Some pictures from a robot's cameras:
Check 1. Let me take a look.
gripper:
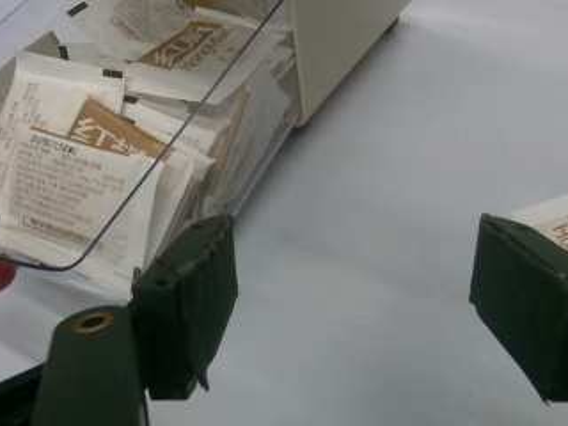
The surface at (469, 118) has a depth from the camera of 21.1 cm.
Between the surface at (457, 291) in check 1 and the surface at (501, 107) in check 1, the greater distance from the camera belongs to the surface at (501, 107) in check 1.
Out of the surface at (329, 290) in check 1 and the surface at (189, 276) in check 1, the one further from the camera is the surface at (329, 290) in check 1.
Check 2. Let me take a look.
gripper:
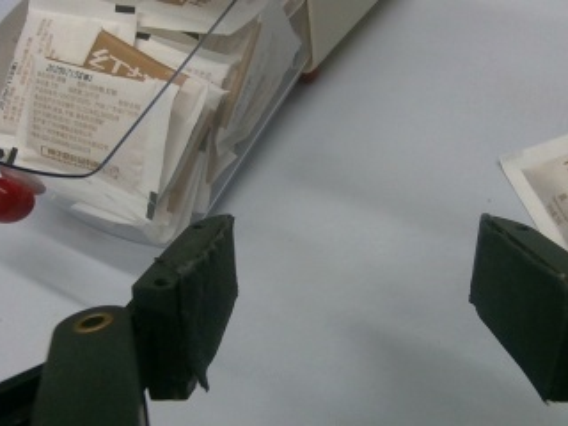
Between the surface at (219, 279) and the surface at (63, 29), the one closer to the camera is the surface at (219, 279).
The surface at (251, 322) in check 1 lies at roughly 15.7 cm from the camera.
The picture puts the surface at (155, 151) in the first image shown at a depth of 14.0 cm.
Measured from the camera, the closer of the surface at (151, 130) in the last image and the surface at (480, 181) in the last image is the surface at (151, 130) in the last image.
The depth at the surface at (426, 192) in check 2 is 16.5 cm.
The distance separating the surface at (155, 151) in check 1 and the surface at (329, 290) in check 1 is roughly 8.6 cm.
